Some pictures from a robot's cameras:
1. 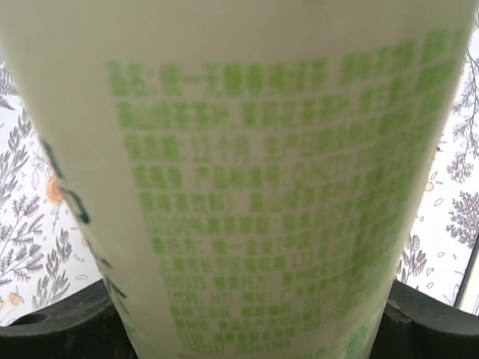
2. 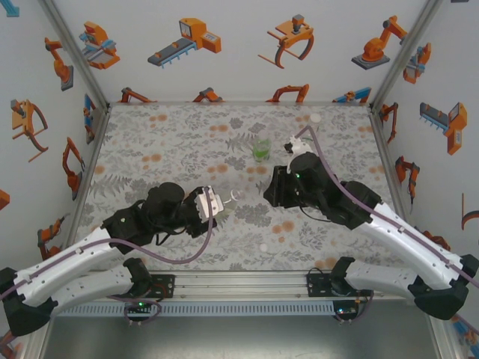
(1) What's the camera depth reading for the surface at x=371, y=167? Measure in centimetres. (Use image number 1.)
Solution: Approximately 5cm
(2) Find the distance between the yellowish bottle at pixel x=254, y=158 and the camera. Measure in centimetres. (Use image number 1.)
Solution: Approximately 5cm
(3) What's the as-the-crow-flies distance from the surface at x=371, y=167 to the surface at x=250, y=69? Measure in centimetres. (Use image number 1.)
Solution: Approximately 2cm
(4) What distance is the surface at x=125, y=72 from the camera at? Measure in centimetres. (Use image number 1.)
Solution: Approximately 4cm
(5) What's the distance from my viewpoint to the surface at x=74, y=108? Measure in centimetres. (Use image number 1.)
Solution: Approximately 5cm
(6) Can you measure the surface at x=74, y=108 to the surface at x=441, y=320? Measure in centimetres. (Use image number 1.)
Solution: Approximately 7cm
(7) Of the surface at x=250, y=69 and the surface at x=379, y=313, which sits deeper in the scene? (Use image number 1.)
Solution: The surface at x=379, y=313
